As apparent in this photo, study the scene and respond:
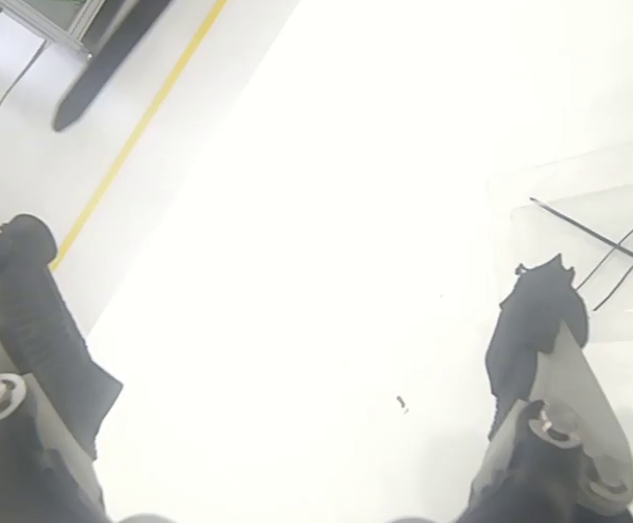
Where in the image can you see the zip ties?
(622,249)

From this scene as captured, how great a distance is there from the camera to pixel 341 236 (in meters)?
0.396

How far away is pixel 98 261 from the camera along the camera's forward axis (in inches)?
79.37

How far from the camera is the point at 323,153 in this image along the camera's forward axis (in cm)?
44.1

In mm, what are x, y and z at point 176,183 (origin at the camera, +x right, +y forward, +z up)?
(-586, 1860, 323)

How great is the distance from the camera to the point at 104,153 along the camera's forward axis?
2.310 meters

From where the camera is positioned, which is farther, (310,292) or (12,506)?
(310,292)

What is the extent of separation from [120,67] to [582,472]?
295.7 cm

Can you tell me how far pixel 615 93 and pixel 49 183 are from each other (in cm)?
289.9

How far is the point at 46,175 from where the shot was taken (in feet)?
8.715

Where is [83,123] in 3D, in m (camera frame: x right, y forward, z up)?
(-1.369, 2.594, 0.809)

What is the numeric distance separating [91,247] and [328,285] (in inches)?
78.77

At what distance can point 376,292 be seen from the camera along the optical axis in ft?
1.177

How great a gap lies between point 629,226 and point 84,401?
0.973ft

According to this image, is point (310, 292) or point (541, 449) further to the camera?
point (310, 292)

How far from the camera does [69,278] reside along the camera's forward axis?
2103 mm

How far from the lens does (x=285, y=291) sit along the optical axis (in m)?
0.411
